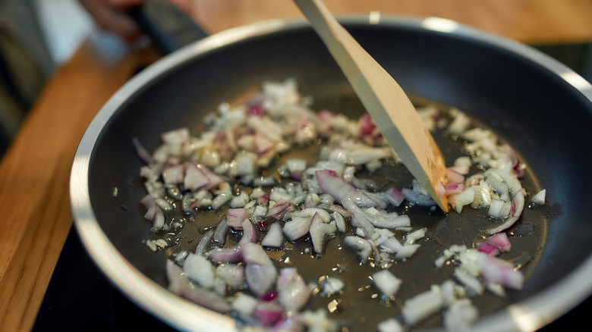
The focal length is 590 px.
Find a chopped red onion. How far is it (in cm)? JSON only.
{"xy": [193, 291], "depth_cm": 27.8}
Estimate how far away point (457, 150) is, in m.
0.37
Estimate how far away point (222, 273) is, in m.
0.29
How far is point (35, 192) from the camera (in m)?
0.35
